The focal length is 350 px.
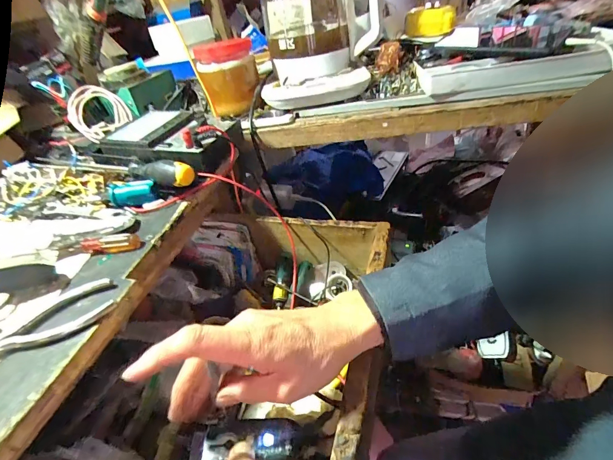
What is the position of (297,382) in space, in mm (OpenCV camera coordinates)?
(-7, 115, 266)

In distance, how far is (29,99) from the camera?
1.984 feet

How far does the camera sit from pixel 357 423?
278mm

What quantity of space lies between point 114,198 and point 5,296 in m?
0.145

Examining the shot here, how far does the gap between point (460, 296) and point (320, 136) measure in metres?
0.317

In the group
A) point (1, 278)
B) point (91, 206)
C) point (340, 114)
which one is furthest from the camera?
point (340, 114)

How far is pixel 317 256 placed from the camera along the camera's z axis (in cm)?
52.0

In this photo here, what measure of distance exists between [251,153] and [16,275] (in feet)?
1.138

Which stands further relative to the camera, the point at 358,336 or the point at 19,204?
the point at 19,204

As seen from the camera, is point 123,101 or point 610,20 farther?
point 610,20

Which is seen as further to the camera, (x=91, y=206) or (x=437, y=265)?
(x=91, y=206)

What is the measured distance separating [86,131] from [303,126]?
1.134 ft

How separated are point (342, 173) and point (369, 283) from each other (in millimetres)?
544

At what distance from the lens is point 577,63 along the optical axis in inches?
17.02

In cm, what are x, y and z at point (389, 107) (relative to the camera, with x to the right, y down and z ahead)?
(11.7, -17.3, 49.9)

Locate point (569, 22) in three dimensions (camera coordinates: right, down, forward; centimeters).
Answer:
(139.0, -110.1, 187.1)

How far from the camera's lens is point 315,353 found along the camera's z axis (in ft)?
0.892

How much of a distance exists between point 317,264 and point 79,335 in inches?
12.32

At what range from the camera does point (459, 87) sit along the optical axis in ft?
1.526

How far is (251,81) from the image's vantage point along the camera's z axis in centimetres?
58.0

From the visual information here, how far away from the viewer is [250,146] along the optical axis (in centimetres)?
56.2

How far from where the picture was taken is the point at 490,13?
21.91 inches

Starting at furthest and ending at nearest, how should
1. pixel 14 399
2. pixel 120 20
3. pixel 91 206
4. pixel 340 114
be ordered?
pixel 120 20
pixel 340 114
pixel 91 206
pixel 14 399
